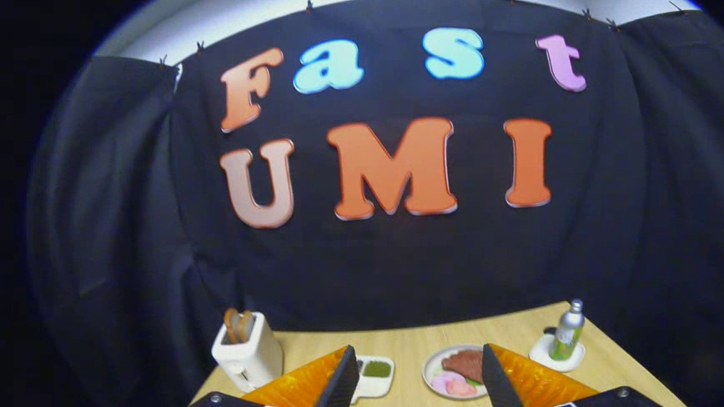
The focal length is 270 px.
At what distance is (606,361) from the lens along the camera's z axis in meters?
0.345

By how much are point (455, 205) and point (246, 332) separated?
2.238ft

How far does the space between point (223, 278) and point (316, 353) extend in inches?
20.76

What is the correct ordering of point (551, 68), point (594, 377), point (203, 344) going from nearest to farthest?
point (594, 377) < point (551, 68) < point (203, 344)

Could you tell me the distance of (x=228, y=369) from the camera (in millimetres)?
466

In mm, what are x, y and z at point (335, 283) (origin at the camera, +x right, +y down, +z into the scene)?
(-93, 293, 858)

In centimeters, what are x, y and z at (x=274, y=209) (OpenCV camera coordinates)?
(-28.5, 1.6, 85.3)

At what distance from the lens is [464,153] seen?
72.6cm

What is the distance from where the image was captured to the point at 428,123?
28.37 inches

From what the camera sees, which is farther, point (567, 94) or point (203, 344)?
point (203, 344)

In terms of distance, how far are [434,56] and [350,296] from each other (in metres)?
0.905

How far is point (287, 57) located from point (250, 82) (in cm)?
15.3

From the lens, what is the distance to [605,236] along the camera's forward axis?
2.294 feet

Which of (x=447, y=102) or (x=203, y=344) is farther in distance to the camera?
(x=203, y=344)

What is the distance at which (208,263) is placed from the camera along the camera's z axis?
942mm

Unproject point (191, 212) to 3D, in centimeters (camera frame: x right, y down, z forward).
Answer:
(-67.4, 1.1, 92.0)

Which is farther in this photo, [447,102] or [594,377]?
[447,102]

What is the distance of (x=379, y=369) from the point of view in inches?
21.69

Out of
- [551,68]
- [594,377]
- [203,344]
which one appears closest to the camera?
[594,377]

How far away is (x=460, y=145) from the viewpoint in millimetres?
723

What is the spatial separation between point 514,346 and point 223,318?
1.084m

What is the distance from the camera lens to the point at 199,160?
2.866 feet

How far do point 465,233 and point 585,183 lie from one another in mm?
470
